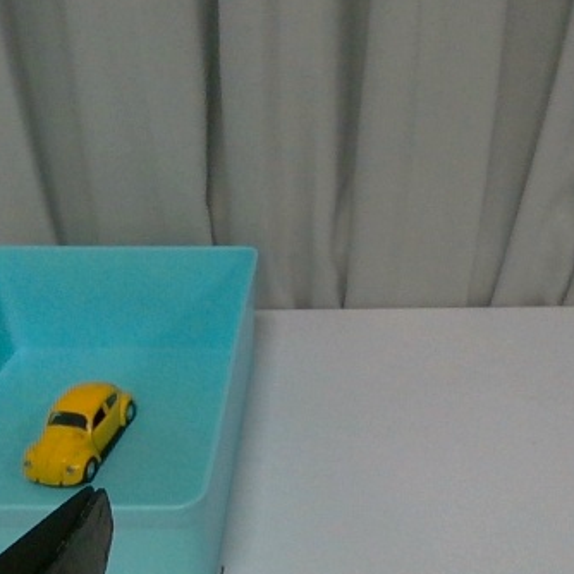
Q1. In this image, is the toy at <91, 415> narrower than 3 inches? True or false?
A1. true

Q2. Looking at this picture, how long is the toy at <91, 415>?
A2. 3.1 inches, roughly.

Q3. What is the depth value of the toy at <91, 415>?
A3. Looks like 18.0 inches.

